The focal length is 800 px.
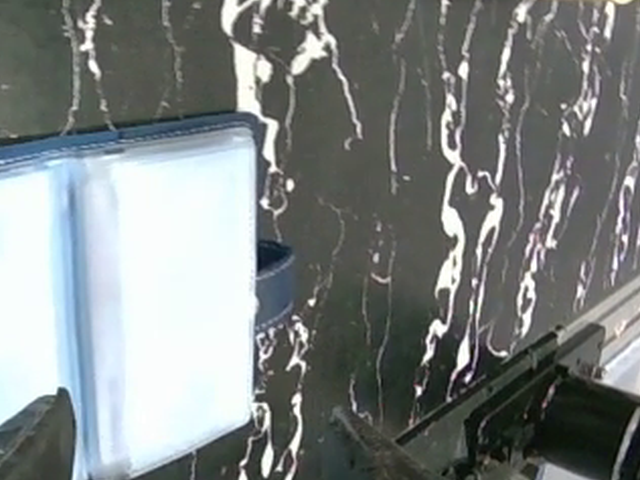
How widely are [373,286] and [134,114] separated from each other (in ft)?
0.516

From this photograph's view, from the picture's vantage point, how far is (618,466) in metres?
0.492

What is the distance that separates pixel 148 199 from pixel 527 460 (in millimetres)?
414

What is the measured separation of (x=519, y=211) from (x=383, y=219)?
140mm

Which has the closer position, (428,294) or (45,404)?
(45,404)

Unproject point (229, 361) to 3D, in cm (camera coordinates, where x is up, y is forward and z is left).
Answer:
(-3.8, 24.6, 2.8)

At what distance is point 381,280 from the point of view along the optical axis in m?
0.351

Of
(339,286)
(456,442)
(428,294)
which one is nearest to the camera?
(339,286)

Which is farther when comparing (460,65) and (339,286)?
(460,65)

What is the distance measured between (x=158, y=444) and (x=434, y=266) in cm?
19.3

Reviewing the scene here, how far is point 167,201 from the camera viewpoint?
21.6cm

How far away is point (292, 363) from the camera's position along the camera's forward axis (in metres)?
0.310

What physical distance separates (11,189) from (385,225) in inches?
7.54

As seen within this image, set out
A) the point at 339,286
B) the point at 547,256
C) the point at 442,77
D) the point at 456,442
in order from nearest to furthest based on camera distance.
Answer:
the point at 339,286 < the point at 442,77 < the point at 456,442 < the point at 547,256

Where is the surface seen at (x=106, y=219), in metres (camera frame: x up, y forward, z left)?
(0.005, 0.203, 0.056)

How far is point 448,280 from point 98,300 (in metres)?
0.231

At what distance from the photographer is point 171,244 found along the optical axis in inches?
8.65

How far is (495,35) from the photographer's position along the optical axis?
0.383 m

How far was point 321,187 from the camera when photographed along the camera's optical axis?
0.300 metres

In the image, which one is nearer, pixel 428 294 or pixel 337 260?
pixel 337 260

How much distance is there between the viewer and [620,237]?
2.034ft

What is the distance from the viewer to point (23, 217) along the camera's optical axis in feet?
0.604

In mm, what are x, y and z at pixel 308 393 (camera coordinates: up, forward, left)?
(-63, 325, 5)
